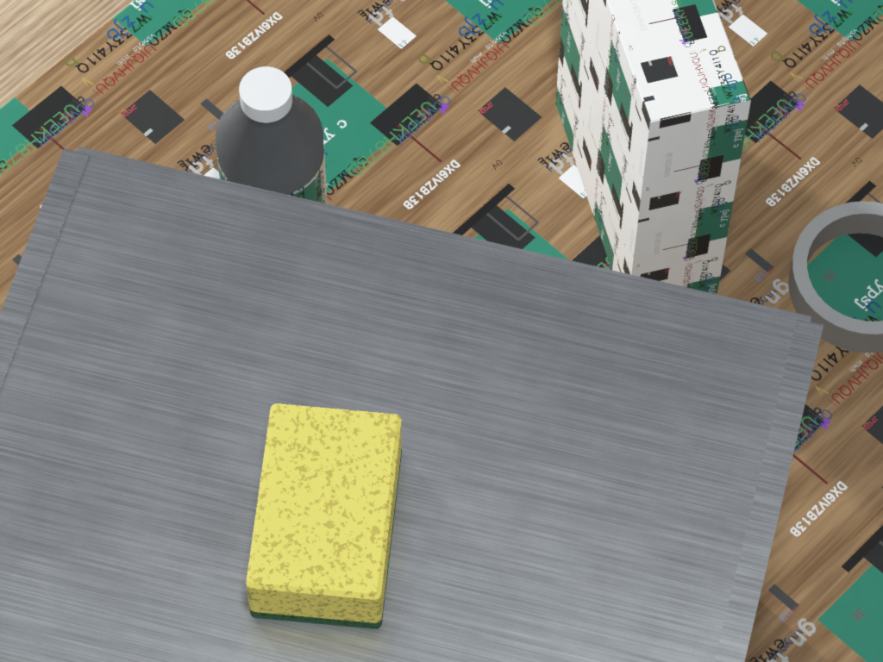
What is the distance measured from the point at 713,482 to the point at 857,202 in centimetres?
47.8

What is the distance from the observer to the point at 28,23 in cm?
287.6

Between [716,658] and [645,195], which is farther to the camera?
[645,195]

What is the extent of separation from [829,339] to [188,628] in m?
0.586

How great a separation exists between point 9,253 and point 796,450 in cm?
50.0

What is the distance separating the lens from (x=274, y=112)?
1.735 metres

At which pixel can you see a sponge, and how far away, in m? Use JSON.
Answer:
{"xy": [325, 516], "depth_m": 1.386}

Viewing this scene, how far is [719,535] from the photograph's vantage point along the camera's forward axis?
1.423 metres

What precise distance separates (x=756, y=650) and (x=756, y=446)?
1.101ft

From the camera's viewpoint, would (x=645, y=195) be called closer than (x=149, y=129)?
Yes

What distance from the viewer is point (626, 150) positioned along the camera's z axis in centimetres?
174.7

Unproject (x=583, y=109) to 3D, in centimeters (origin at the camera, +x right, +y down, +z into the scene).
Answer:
(8.7, -13.5, 184.7)

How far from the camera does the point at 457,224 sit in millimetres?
1890

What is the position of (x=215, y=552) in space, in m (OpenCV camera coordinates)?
(-0.106, 0.104, 1.418)

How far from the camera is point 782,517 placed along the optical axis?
1795mm

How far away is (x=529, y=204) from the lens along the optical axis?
1897 millimetres

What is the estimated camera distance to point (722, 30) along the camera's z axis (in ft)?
5.564

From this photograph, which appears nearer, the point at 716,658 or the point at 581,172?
the point at 716,658
